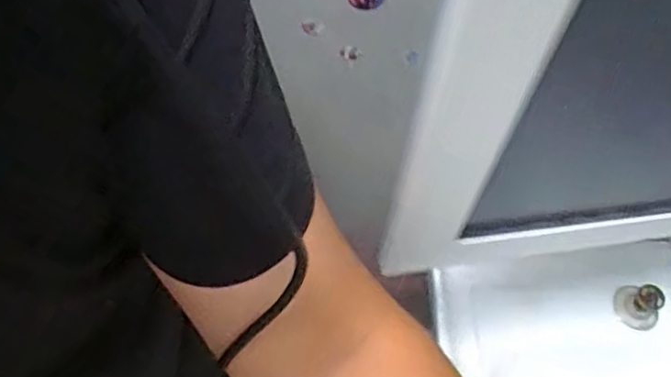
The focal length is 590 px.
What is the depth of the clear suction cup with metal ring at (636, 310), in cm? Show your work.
Opposite edges: (612, 303), (665, 303)
Actual size: about 7.3 cm
Size in the image = 665 - 612 = 53 px
Distance = focal length * actual size / size in the image = 590 * 7.3 / 53 = 81.3 cm
